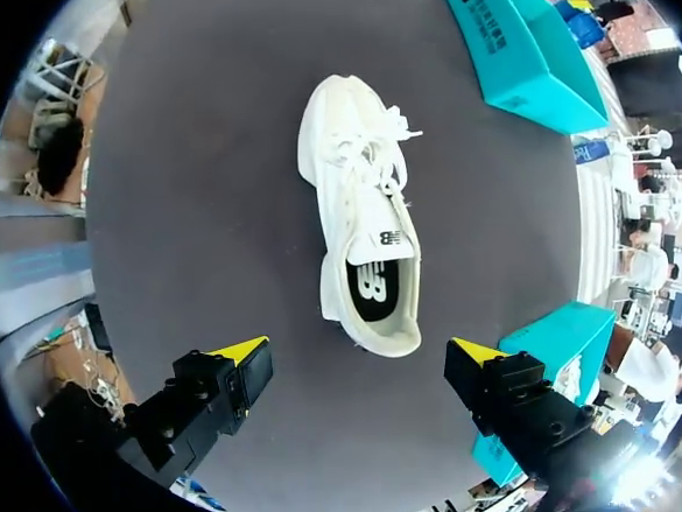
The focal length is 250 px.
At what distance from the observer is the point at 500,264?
1.087 feet

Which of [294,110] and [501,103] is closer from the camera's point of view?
[294,110]

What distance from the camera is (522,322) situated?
360mm

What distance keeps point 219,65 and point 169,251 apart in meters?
0.251

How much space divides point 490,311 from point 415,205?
219 mm

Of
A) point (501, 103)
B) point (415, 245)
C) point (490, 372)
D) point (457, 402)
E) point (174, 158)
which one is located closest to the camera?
point (490, 372)

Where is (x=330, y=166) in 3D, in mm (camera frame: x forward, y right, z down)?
(196, -10, -75)

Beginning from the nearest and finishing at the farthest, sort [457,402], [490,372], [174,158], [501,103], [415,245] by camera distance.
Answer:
[490,372] < [415,245] < [174,158] < [501,103] < [457,402]

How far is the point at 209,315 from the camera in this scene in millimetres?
265

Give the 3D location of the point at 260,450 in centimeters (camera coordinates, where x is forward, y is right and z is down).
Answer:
(29.8, -14.2, 32.3)

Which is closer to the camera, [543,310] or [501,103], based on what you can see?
[501,103]

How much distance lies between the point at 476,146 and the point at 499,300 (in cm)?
25.1

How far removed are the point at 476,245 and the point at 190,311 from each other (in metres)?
0.398

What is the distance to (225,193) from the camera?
253 millimetres

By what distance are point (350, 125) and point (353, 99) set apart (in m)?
0.037

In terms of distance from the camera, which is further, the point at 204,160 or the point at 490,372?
the point at 204,160

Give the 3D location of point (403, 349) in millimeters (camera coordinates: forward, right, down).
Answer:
(182, 49, 75)

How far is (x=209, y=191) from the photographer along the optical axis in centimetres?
24.9

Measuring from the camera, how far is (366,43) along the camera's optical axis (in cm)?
25.4

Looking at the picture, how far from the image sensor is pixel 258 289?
0.894ft

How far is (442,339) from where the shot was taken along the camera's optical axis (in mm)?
326

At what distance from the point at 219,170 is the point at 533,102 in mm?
474

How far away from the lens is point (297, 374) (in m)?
0.293
